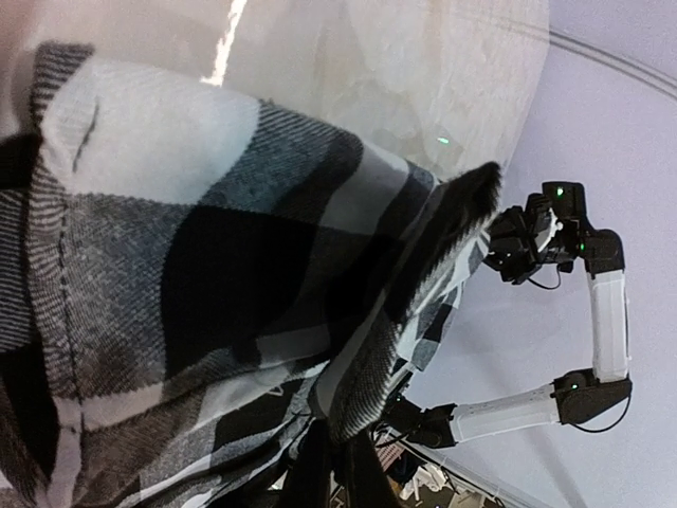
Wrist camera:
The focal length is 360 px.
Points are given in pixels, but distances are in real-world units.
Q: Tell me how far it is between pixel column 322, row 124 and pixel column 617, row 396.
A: 61.7 cm
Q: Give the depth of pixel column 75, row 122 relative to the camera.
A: 3.9 cm
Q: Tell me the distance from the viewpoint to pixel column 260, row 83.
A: 8.4 cm
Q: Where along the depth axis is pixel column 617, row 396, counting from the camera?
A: 41.5 cm
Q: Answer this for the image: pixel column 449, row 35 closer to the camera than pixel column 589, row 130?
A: yep
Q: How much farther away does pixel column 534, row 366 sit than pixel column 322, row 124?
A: 60.2 cm
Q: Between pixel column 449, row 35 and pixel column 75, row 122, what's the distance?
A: 17.9 cm
